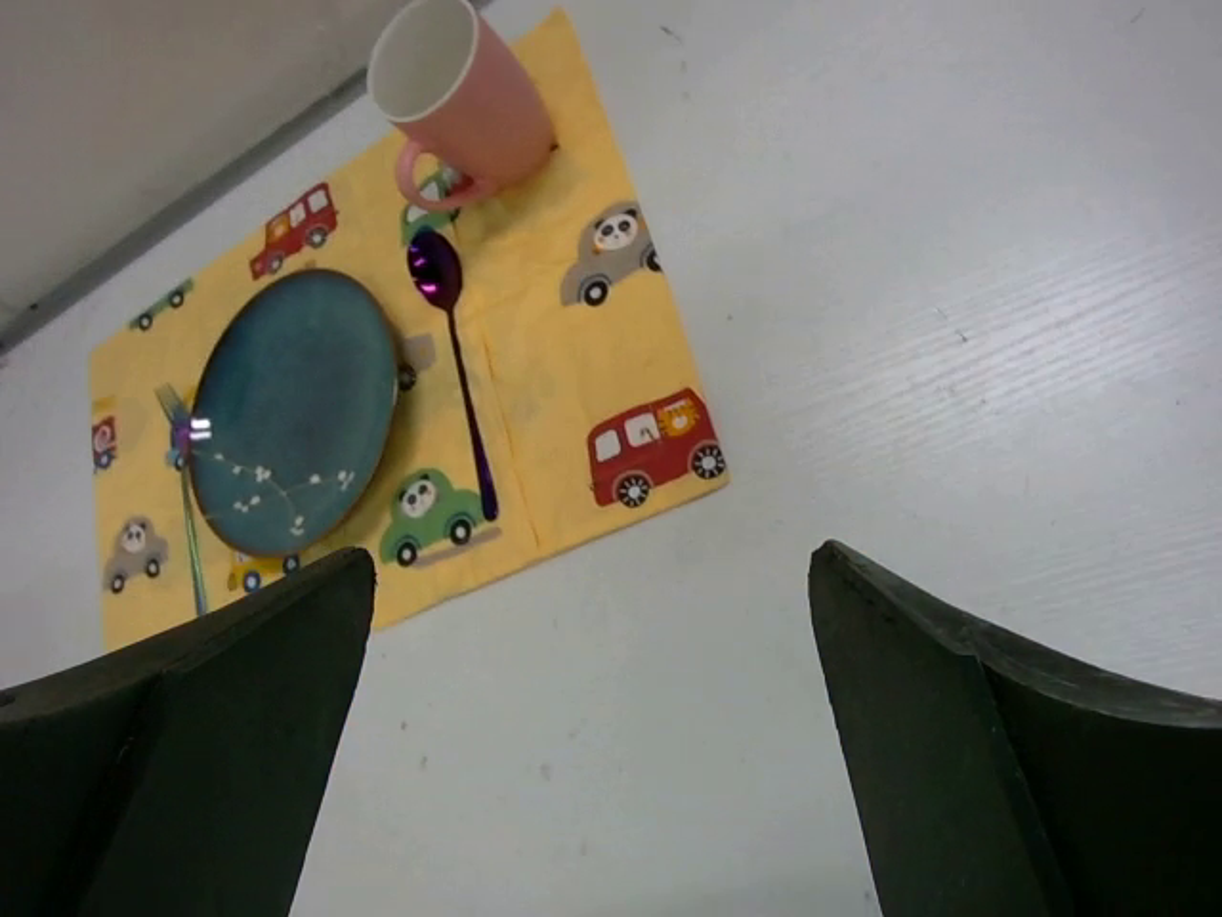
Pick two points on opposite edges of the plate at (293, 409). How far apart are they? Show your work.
Actual size ≈ 21.1 cm
Edge pixels: (216, 533), (370, 293)
Size in pixels = √((370 - 216)² + (533 - 293)²) = 285 px
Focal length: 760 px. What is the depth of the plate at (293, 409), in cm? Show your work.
Distance from the camera = focal length × actual size / size in pixels = 760 × 21.1 / 285 = 56.3 cm
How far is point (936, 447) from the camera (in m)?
0.368
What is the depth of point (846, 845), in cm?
35.5
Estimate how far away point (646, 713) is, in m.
0.410
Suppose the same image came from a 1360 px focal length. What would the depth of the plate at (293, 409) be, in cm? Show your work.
Distance from the camera = focal length × actual size / size in pixels = 1360 × 21.1 / 285 = 100.7 cm
